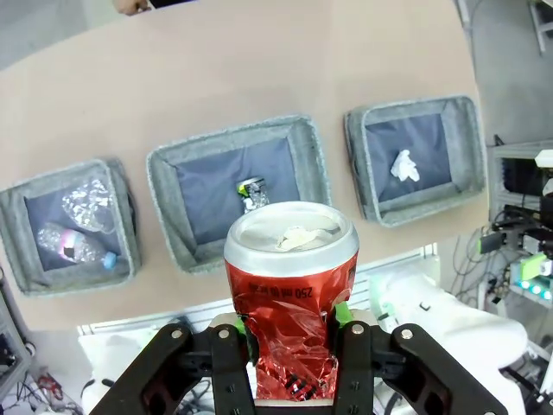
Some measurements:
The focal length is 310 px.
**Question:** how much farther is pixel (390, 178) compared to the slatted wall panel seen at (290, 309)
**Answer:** Slatted wall panel not found.

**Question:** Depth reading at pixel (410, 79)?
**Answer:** 60.1 cm.

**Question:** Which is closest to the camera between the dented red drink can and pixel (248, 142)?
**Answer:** The dented red drink can.

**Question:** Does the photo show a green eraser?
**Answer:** Nope.

